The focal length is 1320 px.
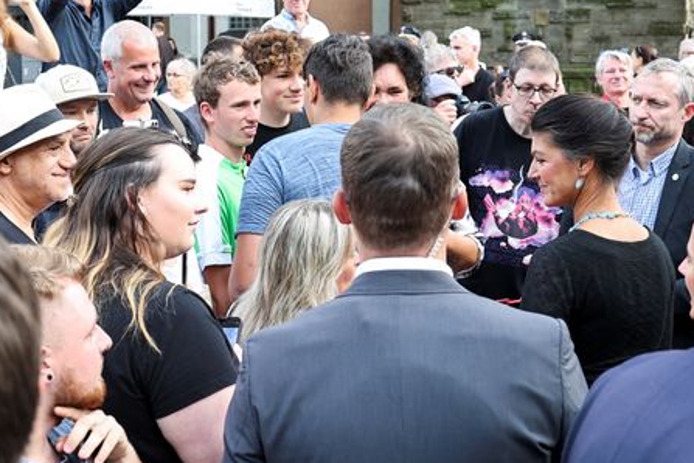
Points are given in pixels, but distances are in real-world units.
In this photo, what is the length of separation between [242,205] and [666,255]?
1650mm

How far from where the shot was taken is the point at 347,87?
5.28 m

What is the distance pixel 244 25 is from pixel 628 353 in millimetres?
29711

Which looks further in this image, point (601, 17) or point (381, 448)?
point (601, 17)

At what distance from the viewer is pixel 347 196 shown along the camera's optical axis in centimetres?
287

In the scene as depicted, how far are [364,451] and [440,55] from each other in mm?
8930

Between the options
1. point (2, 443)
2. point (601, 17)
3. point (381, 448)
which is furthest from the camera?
point (601, 17)

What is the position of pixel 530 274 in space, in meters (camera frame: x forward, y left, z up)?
(4.27, -0.59, -0.14)

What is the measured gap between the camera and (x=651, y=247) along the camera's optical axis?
4268 millimetres

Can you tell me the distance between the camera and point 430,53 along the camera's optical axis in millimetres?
11115

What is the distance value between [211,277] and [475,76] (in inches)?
286

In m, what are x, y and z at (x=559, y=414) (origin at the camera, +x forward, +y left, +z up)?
(2.66, -0.43, -0.37)

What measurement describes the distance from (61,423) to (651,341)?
83.9 inches

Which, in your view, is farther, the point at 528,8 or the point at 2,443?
the point at 528,8

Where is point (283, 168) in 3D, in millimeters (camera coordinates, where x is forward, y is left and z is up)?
(5050, 242, 238)

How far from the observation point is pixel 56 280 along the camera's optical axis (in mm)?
2769

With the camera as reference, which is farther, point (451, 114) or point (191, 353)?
point (451, 114)

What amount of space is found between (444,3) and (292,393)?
1267 inches

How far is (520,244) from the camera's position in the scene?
5922 mm

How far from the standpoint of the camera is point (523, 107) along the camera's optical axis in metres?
6.16

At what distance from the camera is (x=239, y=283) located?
506 centimetres

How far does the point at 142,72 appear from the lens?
6254 millimetres

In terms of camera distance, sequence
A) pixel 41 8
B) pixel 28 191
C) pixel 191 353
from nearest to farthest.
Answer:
pixel 191 353 < pixel 28 191 < pixel 41 8
